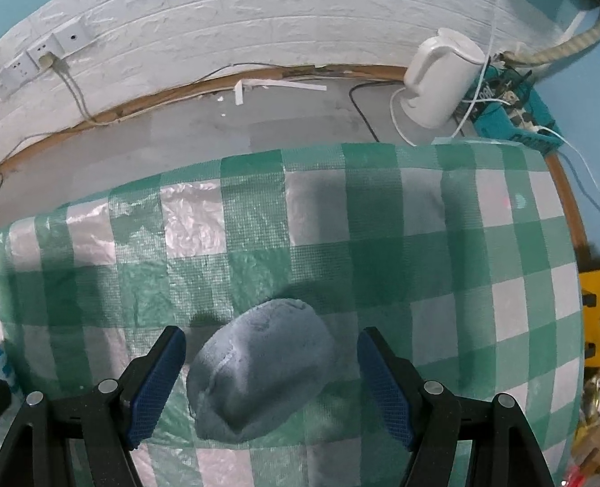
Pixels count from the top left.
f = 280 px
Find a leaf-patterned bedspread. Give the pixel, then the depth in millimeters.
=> Not in the image
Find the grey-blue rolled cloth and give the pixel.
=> 261,373
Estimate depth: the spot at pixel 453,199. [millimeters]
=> ~144 mm
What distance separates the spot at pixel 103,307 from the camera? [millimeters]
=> ~119 mm
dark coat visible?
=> No
